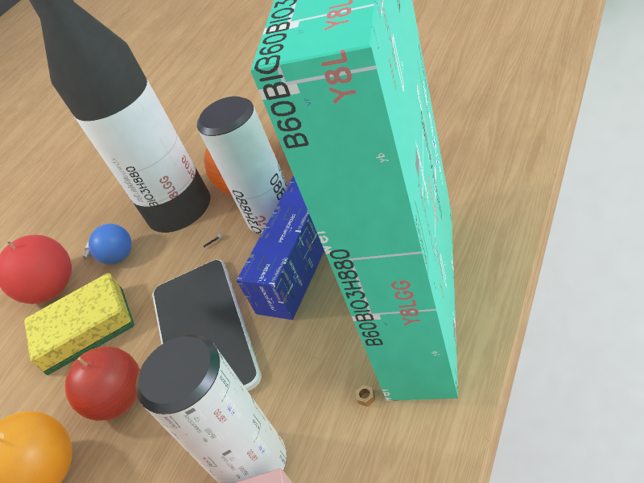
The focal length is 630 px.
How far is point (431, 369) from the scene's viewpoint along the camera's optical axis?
0.423 m

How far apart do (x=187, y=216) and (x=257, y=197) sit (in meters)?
0.115

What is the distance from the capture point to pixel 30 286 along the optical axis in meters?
0.606

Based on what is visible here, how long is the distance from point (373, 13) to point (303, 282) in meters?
0.316

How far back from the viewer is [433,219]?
0.412m

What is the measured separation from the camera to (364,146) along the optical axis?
28.7cm

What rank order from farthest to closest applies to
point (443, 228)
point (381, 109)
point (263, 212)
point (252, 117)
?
point (263, 212)
point (252, 117)
point (443, 228)
point (381, 109)

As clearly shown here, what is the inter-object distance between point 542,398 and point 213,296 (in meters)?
1.048

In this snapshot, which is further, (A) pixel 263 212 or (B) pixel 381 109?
(A) pixel 263 212

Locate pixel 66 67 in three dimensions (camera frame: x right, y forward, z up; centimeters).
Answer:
(-21.8, 53.3, 14.9)

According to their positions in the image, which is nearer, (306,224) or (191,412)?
(191,412)

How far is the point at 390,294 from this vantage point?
36.7 centimetres

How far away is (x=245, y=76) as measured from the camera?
33.56 inches

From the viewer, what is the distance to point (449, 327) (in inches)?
17.40

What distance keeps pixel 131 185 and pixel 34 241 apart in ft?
0.362

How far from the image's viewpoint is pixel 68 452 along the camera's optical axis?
1.580ft

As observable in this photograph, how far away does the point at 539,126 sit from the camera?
0.620 metres

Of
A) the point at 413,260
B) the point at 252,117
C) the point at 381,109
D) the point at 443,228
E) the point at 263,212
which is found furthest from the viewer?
the point at 263,212

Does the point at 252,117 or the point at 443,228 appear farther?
the point at 252,117

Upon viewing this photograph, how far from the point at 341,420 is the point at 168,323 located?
7.67 inches

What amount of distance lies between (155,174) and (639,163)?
158.1 cm

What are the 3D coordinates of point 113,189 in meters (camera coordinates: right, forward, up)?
(-0.251, 0.754, 0.063)

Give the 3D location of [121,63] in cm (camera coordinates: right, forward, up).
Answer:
(-17.6, 54.9, 15.7)
